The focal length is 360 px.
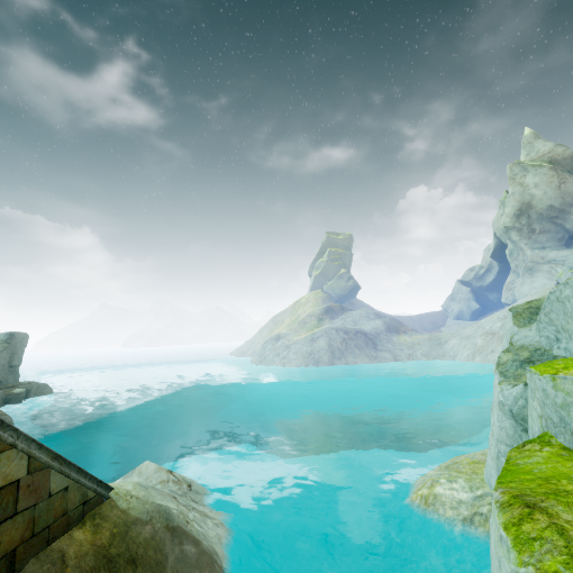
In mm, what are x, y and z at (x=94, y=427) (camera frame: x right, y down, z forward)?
(-27784, 20543, 53291)

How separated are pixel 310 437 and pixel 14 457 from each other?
30.2 m

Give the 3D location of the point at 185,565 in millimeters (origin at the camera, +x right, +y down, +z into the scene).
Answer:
(-1529, 4273, 5641)

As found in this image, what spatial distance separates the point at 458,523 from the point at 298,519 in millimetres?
3442

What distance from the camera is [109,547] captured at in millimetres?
5185

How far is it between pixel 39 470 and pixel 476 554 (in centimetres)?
731

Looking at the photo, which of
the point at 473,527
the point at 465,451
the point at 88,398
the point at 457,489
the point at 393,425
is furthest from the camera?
the point at 88,398

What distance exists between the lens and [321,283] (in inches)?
2962

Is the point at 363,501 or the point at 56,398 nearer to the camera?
the point at 363,501

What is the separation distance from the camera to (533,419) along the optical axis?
4899 mm

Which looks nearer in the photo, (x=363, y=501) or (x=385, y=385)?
(x=363, y=501)

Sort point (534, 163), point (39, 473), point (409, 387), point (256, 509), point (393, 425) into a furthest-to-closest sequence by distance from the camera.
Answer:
point (534, 163) → point (409, 387) → point (393, 425) → point (256, 509) → point (39, 473)

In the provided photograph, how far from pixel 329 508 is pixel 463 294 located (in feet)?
216

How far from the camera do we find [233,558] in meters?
6.73

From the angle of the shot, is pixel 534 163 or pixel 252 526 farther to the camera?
pixel 534 163

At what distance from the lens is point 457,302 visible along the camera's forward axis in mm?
65919

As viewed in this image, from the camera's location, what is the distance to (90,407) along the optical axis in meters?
62.4

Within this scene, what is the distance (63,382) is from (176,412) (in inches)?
1896

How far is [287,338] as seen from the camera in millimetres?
49782

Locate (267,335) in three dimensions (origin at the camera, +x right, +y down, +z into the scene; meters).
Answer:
(-3.57, 9.77, 71.85)

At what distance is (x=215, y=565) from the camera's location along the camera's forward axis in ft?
19.8

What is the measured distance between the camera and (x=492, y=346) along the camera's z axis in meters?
36.4

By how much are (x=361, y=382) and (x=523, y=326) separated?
31.3 meters
